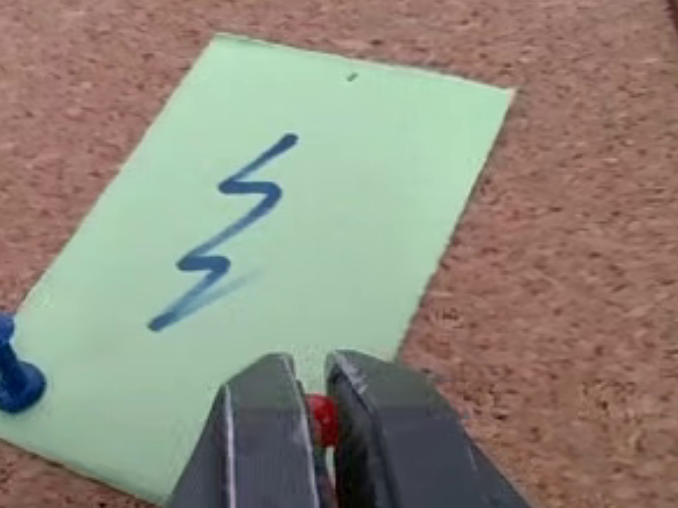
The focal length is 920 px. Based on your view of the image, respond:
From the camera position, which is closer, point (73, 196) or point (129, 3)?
point (73, 196)

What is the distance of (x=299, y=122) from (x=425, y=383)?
0.07 metres

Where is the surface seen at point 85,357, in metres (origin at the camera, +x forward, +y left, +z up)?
(0.121, 0.034, -0.014)

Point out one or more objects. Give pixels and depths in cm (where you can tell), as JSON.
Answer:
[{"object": "red pushpin", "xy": [325, 418]}, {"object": "green note", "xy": [245, 257], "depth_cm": 13.2}]

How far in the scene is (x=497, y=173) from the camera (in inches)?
5.50

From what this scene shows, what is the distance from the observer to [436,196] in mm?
137

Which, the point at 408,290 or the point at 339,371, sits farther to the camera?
the point at 408,290

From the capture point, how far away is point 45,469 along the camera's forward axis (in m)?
0.11

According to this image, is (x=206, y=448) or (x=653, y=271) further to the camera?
(x=653, y=271)

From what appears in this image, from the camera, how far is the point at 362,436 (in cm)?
8.3

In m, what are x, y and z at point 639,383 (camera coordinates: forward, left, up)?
(0.115, -0.035, -0.016)

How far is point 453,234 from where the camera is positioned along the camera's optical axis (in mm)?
132

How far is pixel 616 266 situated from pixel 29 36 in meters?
0.11

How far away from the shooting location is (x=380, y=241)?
0.434 ft

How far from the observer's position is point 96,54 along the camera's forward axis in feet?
0.55

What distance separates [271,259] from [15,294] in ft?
0.12

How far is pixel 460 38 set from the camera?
16.2 cm
